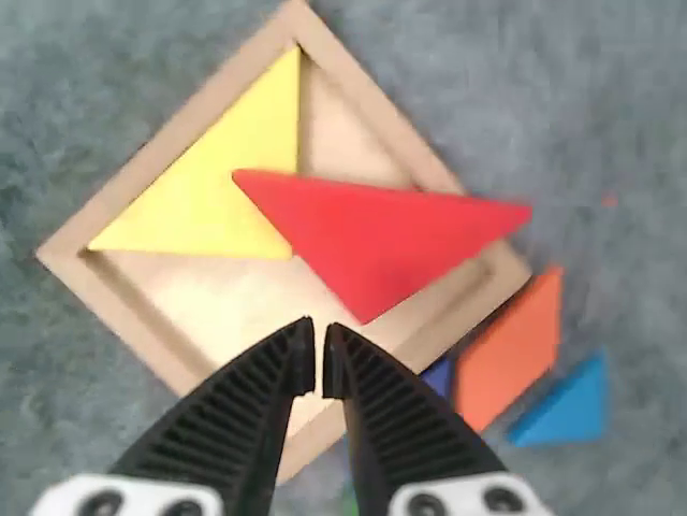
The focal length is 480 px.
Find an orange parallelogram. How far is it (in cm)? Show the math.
Location: (510, 348)
Opposite edges: (489, 319), (541, 378)
Size in pixels = sqrt((541 - 489)**2 + (378 - 319)**2) = 79 px
Actual size ~ 2.8 cm
Distance = focal length * actual size / size in pixels = 480 * 2.8 / 79 = 17.0 cm
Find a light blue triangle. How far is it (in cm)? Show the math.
Location: (569, 406)
Opposite edges: (549, 389), (595, 438)
Size in pixels = sqrt((595 - 549)**2 + (438 - 389)**2) = 67 px
Actual size ~ 2.4 cm
Distance = focal length * actual size / size in pixels = 480 * 2.4 / 67 = 17.2 cm
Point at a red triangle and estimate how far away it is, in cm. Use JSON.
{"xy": [376, 238], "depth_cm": 15.9}
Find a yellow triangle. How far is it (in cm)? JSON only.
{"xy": [216, 183], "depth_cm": 15.9}
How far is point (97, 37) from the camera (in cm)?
15.8
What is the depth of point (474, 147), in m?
0.171
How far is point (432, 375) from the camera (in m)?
0.179
